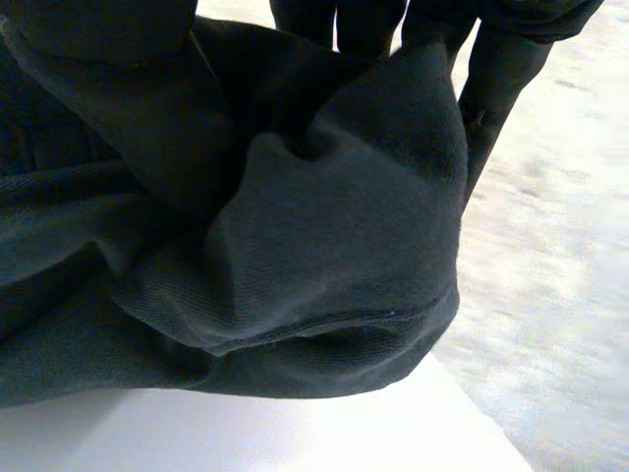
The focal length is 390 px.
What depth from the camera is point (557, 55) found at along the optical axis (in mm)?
476

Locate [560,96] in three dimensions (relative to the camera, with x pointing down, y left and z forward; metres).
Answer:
(-0.172, -0.316, 0.485)

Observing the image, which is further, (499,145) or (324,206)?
(499,145)

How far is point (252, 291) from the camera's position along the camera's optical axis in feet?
0.225

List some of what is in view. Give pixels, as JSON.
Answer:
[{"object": "cloth", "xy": [324, 247]}]

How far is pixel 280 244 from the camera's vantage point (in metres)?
0.066

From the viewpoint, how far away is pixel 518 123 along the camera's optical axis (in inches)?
19.16

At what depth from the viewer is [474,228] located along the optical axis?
1.658ft

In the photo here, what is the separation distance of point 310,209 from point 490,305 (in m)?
0.529

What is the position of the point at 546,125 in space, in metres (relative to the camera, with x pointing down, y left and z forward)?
(-0.137, -0.301, 0.489)

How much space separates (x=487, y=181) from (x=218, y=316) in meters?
0.498

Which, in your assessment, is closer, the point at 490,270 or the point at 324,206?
the point at 324,206

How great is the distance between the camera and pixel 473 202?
501 millimetres

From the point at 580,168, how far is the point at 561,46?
0.155 m

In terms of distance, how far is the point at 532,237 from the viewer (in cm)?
51.2

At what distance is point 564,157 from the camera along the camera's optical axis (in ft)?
1.631

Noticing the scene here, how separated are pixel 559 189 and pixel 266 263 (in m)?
0.553
